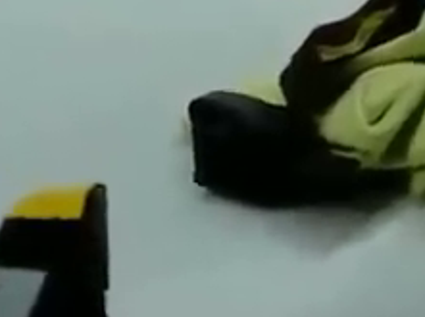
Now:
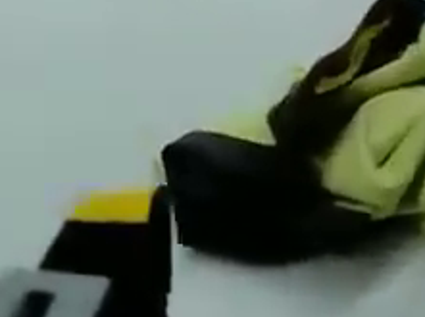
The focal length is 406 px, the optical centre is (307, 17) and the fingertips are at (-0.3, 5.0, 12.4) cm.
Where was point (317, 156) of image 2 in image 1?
[318, 113]
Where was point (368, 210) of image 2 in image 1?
[357, 157]
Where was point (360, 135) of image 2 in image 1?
[357, 98]
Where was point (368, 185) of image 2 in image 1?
[359, 135]
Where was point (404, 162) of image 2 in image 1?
[392, 120]
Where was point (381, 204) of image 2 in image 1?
[369, 151]
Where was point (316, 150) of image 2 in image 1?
[318, 109]
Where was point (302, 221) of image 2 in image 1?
[301, 166]
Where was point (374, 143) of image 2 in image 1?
[368, 104]
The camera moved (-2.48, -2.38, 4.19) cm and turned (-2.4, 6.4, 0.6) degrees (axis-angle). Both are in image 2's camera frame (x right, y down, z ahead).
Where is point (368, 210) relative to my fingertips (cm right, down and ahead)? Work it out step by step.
Match in image 1: (357, 157)
Lens distortion: too large to triangulate
Depth ~ 18.0 cm
Right of the camera ~ 2.9 cm
Down from the camera ~ 9.4 cm
From the fingertips = (right, down, depth) - fingertips = (2.9, 9.4, 18.0) - (-0.3, 5.0, 12.4) = (3.2, 4.4, 5.6) cm
Between the fingers? no
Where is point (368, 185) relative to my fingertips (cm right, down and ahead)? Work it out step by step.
Match in image 1: (359, 135)
Lens distortion: too large to triangulate
Depth ~ 18.4 cm
Right of the camera ~ 3.0 cm
Down from the camera ~ 8.2 cm
From the fingertips = (right, down, depth) - fingertips = (3.0, 8.2, 18.4) - (-0.3, 5.0, 12.4) = (3.3, 3.2, 6.0) cm
Between the fingers? no
